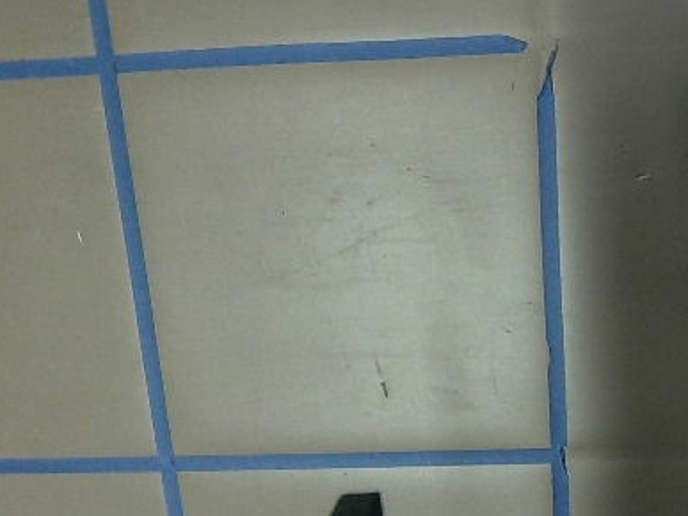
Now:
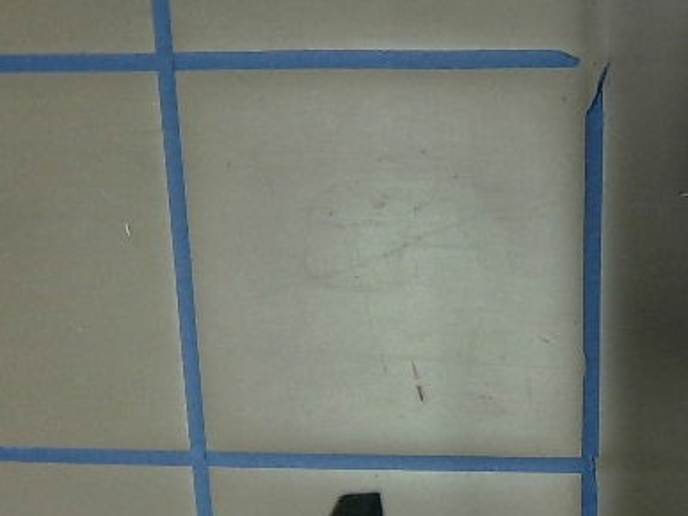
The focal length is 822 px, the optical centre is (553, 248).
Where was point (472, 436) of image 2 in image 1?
[439, 431]
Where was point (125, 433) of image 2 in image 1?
[92, 441]
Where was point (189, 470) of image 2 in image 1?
[158, 476]
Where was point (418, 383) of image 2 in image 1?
[382, 379]
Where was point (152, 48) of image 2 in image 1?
[92, 52]
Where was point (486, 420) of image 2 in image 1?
[452, 414]
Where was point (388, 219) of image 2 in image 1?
[342, 215]
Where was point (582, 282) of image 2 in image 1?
[542, 270]
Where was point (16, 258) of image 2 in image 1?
out of view
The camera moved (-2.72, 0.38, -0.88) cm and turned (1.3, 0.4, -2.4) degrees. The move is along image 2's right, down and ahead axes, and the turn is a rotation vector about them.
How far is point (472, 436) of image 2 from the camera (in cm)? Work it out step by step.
Match in image 1: (439, 431)
Lens distortion: small
Corrected for the turn = (439, 431) rotated by (-1.3, -0.4, 2.4) degrees = (425, 446)
Shift in x = 425 - 472 = -47 px
Pixels from centre = 425 - 553 = -128 px
Depth = (focal length · move right - pixels from centre · move ahead) / shift = (822 · (-2.72) - (-128) · (-0.88)) / (-47) = (-2235.84 - 112.64) / (-47) = -2348.48 / (-47) = 50.0 cm
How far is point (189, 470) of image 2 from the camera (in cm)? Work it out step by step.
Match in image 1: (158, 476)
Lens distortion: small
Corrected for the turn = (158, 476) rotated by (-1.3, -0.4, 2.4) degrees = (139, 480)
Shift in x = 139 - 189 = -50 px
Pixels from centre = 139 - 553 = -414 px
Depth = (focal length · move right - pixels from centre · move ahead) / shift = (822 · (-2.72) - (-414) · (-0.88)) / (-50) = (-2235.84 - 364.32) / (-50) = -2600.16 / (-50) = 52.0 cm
